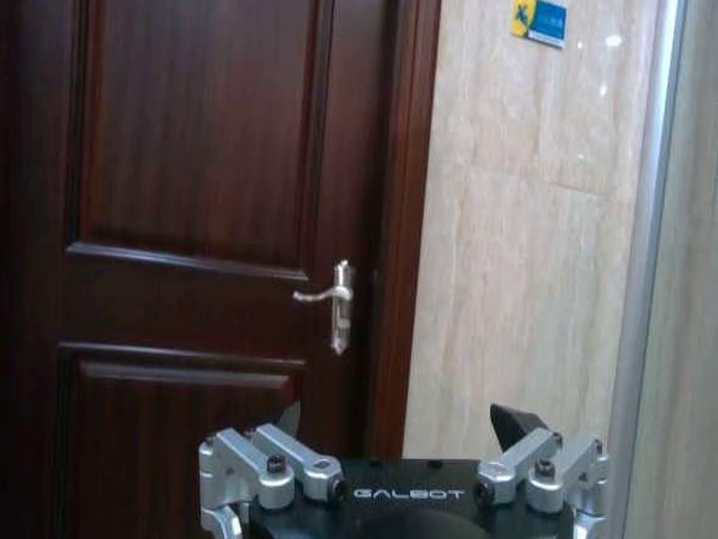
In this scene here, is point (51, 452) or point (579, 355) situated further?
point (579, 355)

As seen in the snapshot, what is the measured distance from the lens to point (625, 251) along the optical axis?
0.857 metres

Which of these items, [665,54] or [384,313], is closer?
[384,313]

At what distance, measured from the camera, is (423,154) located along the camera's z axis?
0.739 metres

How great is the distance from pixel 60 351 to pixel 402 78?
724 mm

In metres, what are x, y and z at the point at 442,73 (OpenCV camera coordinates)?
(0.160, -0.281, 0.766)

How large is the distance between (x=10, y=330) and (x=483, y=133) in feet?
2.967

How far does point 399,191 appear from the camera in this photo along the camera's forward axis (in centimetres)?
74.0

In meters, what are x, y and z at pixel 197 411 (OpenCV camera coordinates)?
(-0.316, 0.209, 0.795)

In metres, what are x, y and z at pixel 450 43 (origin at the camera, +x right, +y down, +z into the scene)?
(0.174, -0.323, 0.767)

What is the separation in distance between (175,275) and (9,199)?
0.280 metres

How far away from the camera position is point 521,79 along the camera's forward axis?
2.616 feet

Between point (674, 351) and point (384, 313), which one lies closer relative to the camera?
point (384, 313)

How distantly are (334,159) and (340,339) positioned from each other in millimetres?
276

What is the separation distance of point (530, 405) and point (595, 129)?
0.458m

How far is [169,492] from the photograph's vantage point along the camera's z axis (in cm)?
79.2

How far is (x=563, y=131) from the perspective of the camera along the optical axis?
818 millimetres

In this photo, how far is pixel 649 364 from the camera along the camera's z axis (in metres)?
0.831

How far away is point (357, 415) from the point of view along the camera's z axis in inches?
31.88

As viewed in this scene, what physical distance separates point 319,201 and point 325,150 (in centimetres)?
7.8

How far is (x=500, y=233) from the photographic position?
2.619 ft
